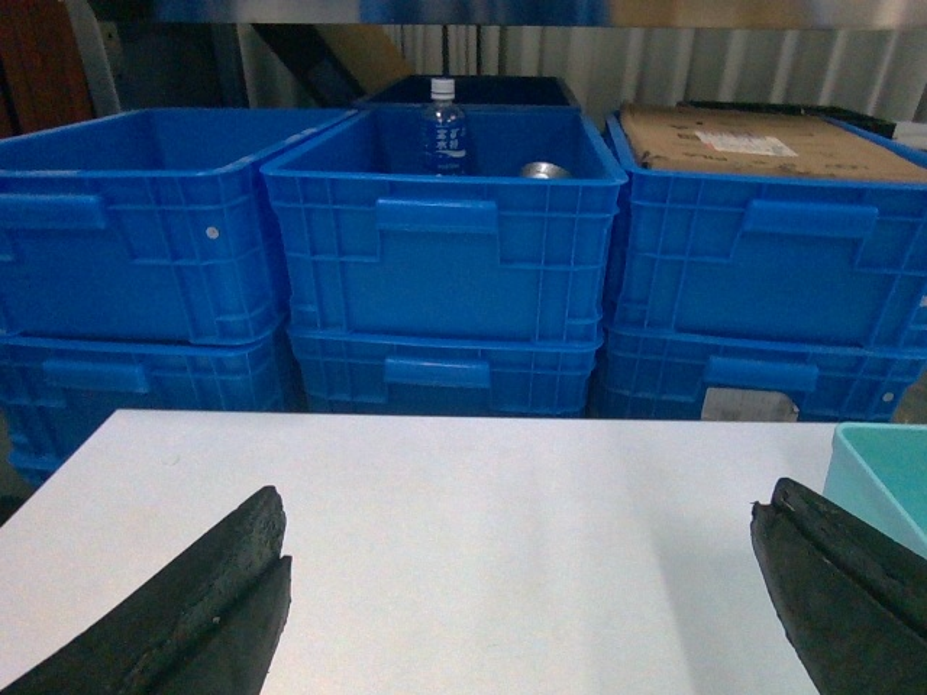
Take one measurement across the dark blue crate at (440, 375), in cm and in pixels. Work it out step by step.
Actual size ≈ 29.6 cm
Endpoints: (301, 369), (586, 382)
Size in the image = √((586 - 301)² + (382 - 369)²) = 285 px
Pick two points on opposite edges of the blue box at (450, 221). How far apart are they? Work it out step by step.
Actual size ≈ 29.6 cm
Endpoints: (280, 217), (610, 226)
Size in the image = √((610 - 280)² + (226 - 217)²) = 330 px
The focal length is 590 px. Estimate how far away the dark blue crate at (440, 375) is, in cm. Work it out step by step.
Depth = focal length · actual size / size in the image = 590 · 29.6 / 285 = 61.3 cm
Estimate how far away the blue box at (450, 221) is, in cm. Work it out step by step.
Depth = focal length · actual size / size in the image = 590 · 29.6 / 330 = 52.9 cm
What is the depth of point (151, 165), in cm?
82.8
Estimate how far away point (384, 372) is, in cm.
59.0
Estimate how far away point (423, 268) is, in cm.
54.4
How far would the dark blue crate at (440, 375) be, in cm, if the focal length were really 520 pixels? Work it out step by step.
Depth = focal length · actual size / size in the image = 520 · 29.6 / 285 = 54.0 cm
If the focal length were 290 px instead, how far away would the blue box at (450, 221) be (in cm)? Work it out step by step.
Depth = focal length · actual size / size in the image = 290 · 29.6 / 330 = 26.0 cm
